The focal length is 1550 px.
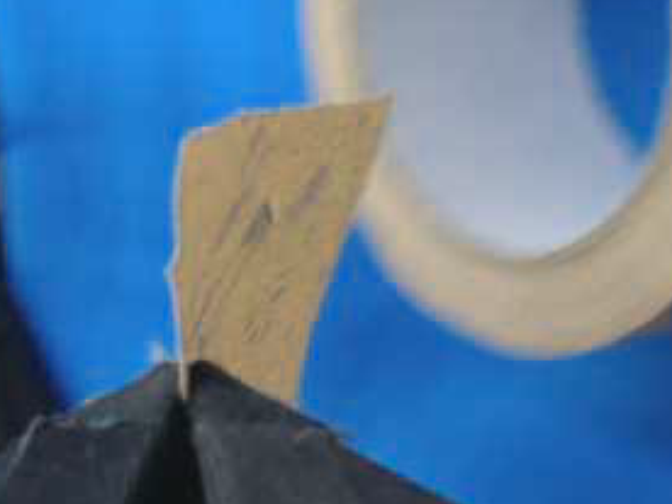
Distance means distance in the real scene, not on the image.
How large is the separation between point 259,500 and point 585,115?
0.16 meters

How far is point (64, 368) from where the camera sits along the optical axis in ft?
1.51

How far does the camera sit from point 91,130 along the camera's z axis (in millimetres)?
416

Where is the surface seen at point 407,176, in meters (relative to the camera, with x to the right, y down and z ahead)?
(0.011, -0.012, 0.242)

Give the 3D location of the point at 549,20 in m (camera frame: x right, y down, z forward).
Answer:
(0.033, -0.036, 0.251)

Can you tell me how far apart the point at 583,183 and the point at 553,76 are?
21mm

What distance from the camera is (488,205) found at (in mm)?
234

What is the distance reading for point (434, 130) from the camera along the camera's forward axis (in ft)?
0.81

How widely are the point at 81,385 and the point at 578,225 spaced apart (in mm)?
254

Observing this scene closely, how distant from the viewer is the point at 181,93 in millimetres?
370

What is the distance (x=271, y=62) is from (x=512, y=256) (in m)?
0.13

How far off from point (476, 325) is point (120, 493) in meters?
0.13

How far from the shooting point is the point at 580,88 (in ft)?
0.82

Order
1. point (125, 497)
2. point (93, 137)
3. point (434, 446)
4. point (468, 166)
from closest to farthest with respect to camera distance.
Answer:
point (125, 497) → point (468, 166) → point (434, 446) → point (93, 137)

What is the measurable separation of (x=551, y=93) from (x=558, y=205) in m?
0.02

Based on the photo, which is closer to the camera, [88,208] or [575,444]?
[575,444]

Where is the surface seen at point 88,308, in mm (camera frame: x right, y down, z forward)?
(-70, 16, 438)

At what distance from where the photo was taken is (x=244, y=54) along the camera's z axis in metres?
0.34

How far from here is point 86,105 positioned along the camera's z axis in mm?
416

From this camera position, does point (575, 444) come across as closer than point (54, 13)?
Yes

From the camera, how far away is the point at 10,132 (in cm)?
46.6

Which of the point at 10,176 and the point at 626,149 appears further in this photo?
the point at 10,176

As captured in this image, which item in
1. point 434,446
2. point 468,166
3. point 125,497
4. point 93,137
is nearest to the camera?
point 125,497
